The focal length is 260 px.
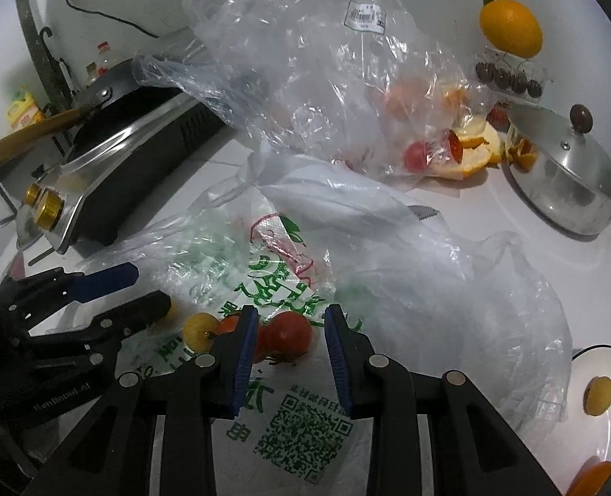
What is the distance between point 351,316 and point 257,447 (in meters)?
0.096

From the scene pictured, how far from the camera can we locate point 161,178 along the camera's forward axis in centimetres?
28.7

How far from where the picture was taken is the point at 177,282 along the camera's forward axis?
185 millimetres

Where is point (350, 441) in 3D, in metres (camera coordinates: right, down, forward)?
(0.025, 0.101, 0.107)

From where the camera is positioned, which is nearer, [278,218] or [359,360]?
[359,360]

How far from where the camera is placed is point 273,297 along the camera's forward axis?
0.558 ft

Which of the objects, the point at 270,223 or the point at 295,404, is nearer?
the point at 295,404

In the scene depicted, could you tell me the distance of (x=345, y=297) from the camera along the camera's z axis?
14.8 centimetres

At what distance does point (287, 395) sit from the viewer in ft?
0.423

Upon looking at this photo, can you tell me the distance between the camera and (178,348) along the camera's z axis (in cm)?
15.4

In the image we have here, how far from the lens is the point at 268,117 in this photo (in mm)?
235

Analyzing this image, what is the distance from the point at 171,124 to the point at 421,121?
0.841 feet

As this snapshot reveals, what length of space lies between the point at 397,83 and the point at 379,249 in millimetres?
138

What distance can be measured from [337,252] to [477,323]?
103mm

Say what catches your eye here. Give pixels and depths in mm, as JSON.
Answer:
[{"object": "red tomato", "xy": [286, 336], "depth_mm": 131}]

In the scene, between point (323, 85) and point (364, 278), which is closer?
point (364, 278)

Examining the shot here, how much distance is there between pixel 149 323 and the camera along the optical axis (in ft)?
0.441

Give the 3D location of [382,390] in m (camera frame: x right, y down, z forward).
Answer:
(0.023, 0.042, 0.067)
